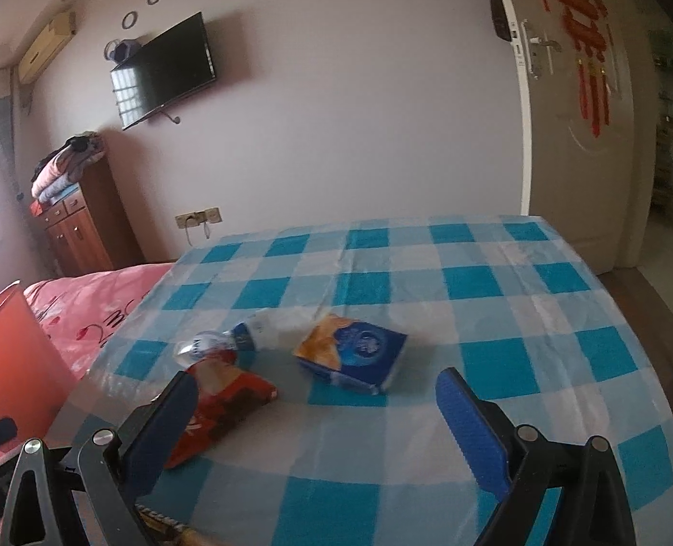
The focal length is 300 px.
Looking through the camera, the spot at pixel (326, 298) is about 29.8 cm away.
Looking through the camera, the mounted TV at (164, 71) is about 106.6 cm away.
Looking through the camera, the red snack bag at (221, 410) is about 17.8 cm away.
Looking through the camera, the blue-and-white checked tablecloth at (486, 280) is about 27.8 cm away.
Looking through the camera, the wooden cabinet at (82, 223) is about 142.5 cm away.
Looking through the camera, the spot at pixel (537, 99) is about 67.4 cm away.
